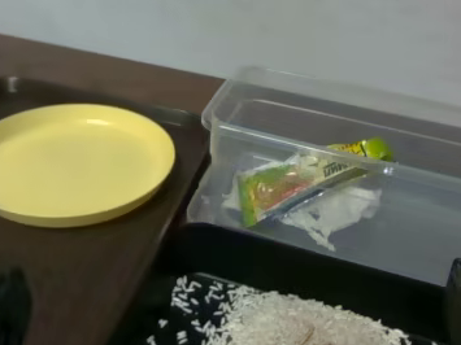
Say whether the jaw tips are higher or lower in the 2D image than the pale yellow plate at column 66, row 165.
In the 2D image, the jaw tips appear lower than the pale yellow plate at column 66, row 165.
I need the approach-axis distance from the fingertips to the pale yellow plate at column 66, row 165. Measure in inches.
Around 11.0 inches to go.
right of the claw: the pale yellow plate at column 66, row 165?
No
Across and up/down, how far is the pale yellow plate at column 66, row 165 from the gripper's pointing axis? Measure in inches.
It's 6.1 inches to the left and 4.4 inches down.
